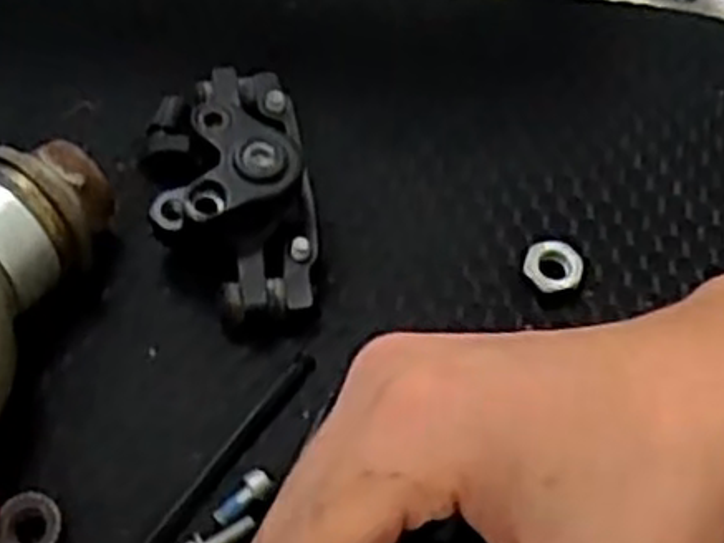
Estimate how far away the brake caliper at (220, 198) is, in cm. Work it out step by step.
Edges: (219, 68), (257, 329)
True span ≈ 7.7 cm
Span in pixels = √((257 − 219)² + (329 − 68)²) = 264 px
Focal length ≈ 1090 px
Distance = focal length × true span / span in pixels = 1090 × 7.7 / 264 = 31.8 cm
